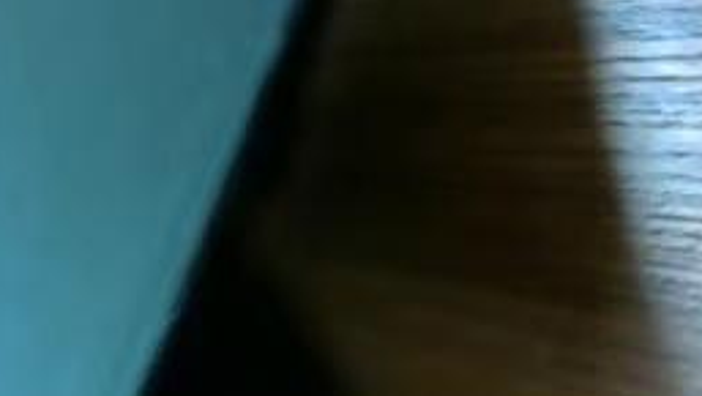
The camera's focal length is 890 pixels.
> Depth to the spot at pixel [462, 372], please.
16.6 cm
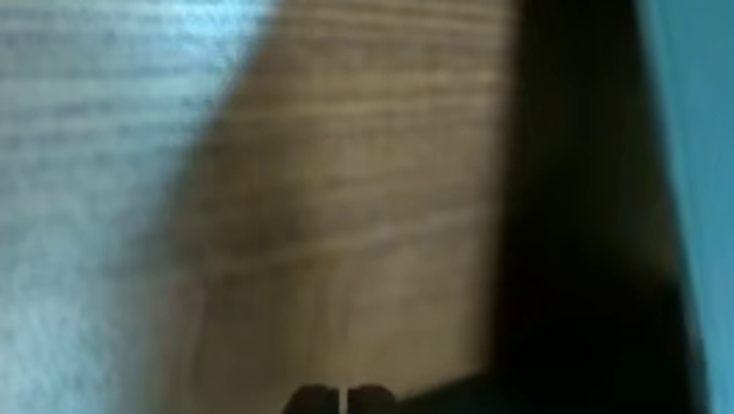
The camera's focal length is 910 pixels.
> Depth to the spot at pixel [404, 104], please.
16.5 cm
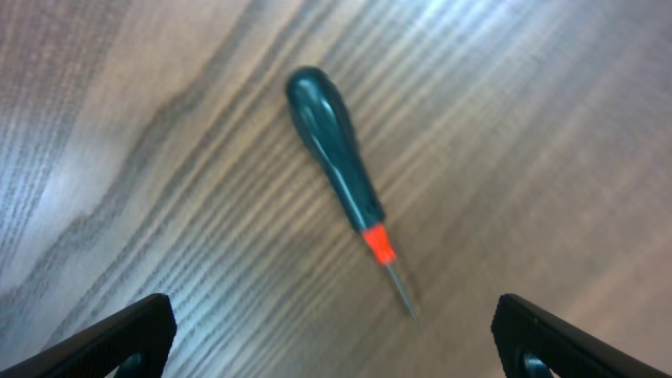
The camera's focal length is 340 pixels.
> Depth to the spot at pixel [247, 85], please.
15.0 cm
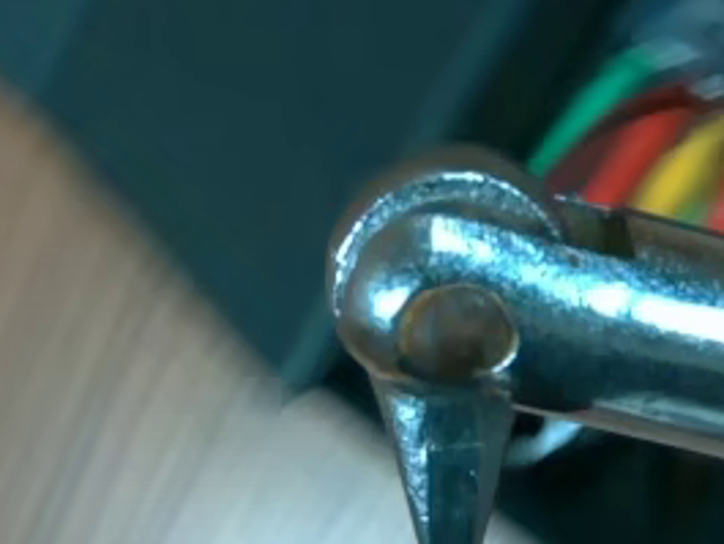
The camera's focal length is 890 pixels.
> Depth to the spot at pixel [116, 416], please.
34.4 cm
